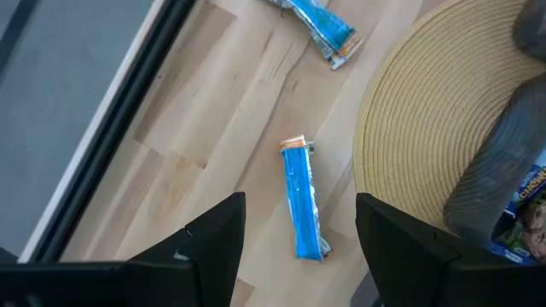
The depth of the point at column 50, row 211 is 29.8 cm.
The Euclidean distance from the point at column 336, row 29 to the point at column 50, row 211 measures 35.7 cm.
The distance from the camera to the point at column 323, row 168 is 29.3 cm.
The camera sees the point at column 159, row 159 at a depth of 30.3 cm.
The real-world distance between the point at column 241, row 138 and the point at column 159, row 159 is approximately 9.3 cm.
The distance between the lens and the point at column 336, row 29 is 26.8 cm.
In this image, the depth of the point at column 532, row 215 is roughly 25.7 cm.
